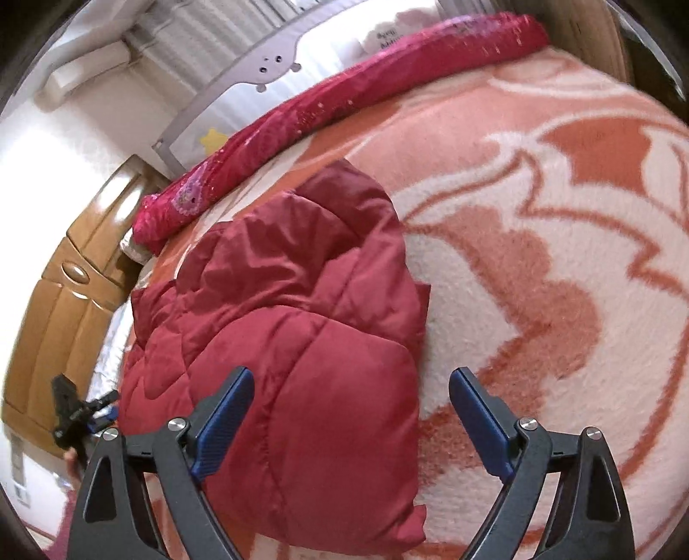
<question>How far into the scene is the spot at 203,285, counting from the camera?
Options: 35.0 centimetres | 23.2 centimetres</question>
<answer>23.2 centimetres</answer>
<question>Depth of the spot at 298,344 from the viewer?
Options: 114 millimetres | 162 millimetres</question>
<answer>162 millimetres</answer>
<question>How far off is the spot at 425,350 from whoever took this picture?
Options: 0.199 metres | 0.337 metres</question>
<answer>0.199 metres</answer>
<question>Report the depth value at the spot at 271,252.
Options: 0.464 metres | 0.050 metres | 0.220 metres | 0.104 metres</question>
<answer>0.220 metres</answer>
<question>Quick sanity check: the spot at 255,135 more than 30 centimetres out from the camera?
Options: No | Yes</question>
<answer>Yes</answer>
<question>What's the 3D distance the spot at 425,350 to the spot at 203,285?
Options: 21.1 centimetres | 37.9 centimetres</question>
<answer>21.1 centimetres</answer>
